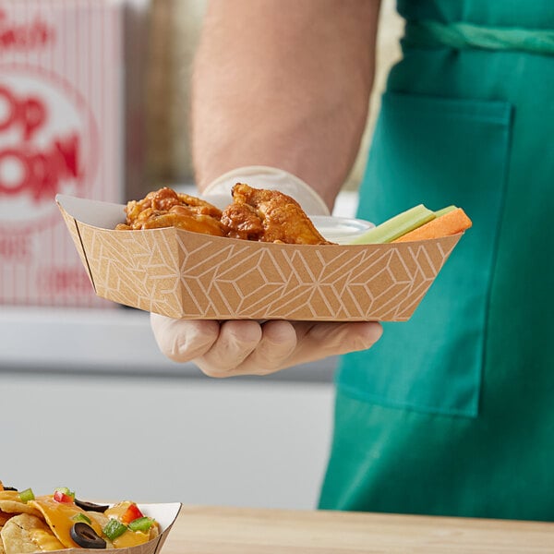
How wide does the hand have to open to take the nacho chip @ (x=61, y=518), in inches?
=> 1.6 inches
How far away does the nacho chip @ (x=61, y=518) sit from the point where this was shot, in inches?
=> 30.0 inches
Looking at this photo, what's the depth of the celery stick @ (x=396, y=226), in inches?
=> 33.7 inches
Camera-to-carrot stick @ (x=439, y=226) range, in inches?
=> 33.1 inches
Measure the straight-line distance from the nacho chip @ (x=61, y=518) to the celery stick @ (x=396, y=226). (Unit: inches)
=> 9.5 inches
